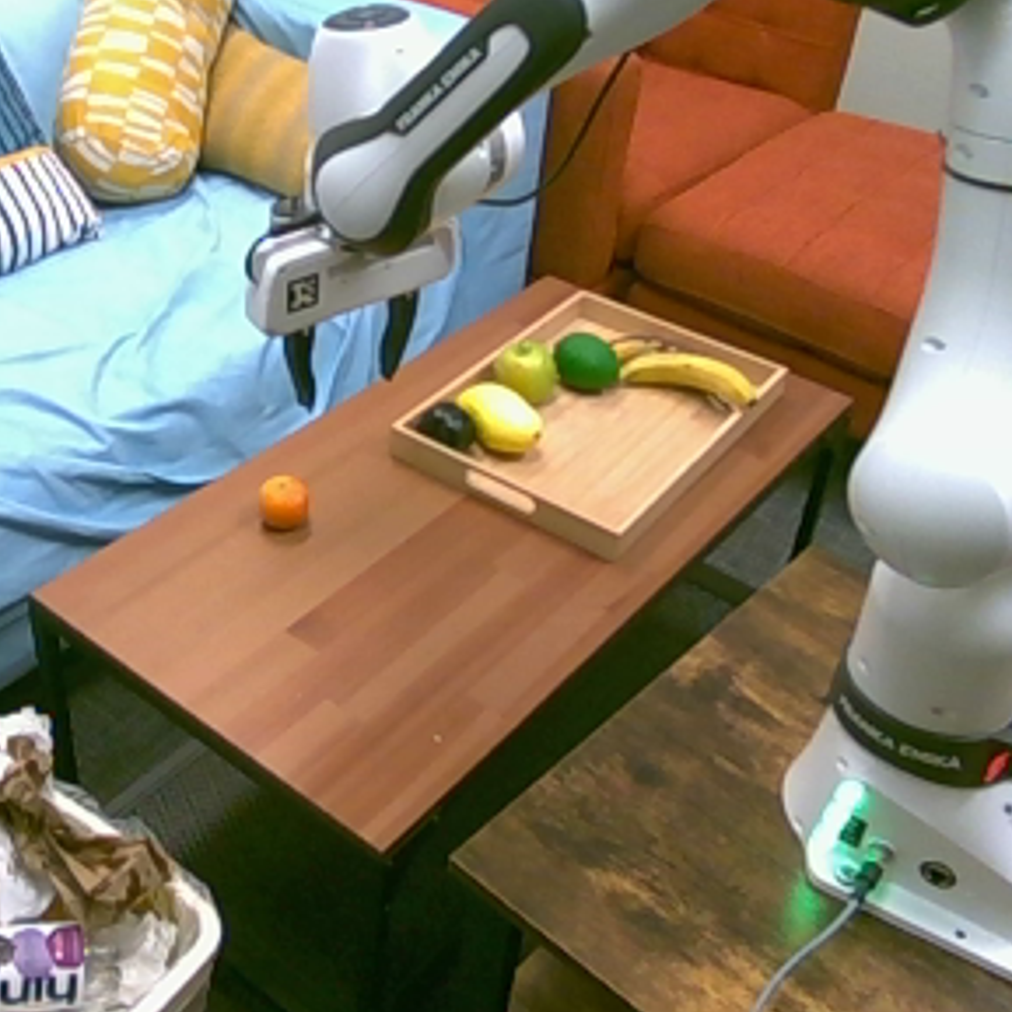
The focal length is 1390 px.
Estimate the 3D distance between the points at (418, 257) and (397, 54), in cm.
21.6
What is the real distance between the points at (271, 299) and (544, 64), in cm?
34.5
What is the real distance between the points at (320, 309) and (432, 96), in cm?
29.6
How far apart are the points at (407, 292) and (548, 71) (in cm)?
37.5
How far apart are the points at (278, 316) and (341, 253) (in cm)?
7.4
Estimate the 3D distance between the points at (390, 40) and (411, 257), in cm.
21.9
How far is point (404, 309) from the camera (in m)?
1.25
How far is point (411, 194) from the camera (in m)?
0.96
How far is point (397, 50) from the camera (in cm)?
104.1
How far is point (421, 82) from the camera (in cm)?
91.7
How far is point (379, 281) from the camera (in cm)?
120.0
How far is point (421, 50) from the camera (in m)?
1.05
